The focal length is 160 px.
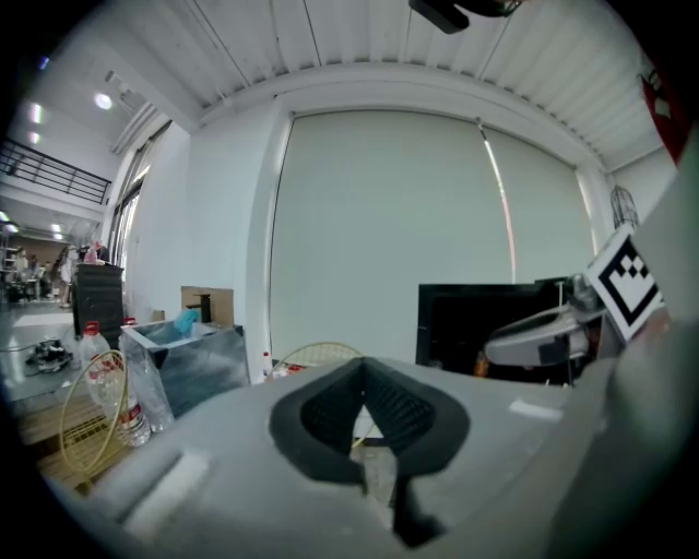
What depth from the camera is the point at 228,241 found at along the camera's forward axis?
91.2 centimetres

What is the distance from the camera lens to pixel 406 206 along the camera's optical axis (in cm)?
106.9

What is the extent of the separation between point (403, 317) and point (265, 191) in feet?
4.270

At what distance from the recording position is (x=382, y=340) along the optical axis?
1032mm

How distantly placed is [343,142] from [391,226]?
83.9 centimetres

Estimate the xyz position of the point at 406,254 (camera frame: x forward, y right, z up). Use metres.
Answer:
(1.053, 0.329, 0.139)

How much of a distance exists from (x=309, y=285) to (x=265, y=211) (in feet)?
2.058

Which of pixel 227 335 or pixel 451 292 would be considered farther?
pixel 227 335

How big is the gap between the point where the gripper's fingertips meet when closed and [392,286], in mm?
964

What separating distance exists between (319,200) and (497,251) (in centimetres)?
136.8

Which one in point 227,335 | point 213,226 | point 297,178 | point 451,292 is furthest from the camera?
point 297,178

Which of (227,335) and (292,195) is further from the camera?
(292,195)

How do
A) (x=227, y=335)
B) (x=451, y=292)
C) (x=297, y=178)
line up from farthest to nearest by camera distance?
(x=297, y=178)
(x=227, y=335)
(x=451, y=292)

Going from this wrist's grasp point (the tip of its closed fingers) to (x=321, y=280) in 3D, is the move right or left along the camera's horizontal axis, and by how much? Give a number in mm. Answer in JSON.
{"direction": "left", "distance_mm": 238}

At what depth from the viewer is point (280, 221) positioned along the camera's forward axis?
1.131 metres

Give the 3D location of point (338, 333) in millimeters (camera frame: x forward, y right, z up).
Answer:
(1057, -121, -380)

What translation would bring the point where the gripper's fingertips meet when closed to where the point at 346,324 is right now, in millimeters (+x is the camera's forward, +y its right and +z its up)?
(946, -71, -265)

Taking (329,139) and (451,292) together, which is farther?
(329,139)

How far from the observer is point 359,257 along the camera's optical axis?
3.523 ft

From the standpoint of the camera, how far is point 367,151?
111.6cm

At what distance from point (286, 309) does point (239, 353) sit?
1.360ft

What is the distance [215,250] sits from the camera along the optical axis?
917 mm

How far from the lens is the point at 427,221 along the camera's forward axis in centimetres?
105.4

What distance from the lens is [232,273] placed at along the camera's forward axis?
0.891 m

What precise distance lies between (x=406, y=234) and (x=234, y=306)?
1.189 m

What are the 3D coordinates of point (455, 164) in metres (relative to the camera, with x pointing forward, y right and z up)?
(1.061, 0.797, 0.899)

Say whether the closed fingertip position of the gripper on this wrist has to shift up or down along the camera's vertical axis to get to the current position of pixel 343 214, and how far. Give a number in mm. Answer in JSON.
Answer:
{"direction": "up", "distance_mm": 479}
